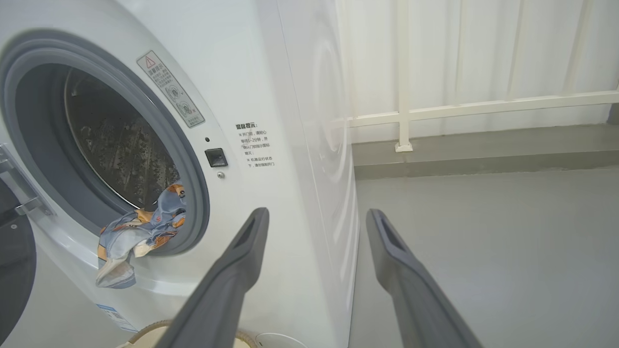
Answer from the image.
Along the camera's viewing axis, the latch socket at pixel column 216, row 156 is 296 mm out.
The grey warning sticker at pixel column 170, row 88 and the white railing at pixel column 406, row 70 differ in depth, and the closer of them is the grey warning sticker.
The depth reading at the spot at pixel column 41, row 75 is 336 mm.
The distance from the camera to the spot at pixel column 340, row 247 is 477 mm.
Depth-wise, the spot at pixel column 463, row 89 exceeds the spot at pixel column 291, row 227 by 769 mm.
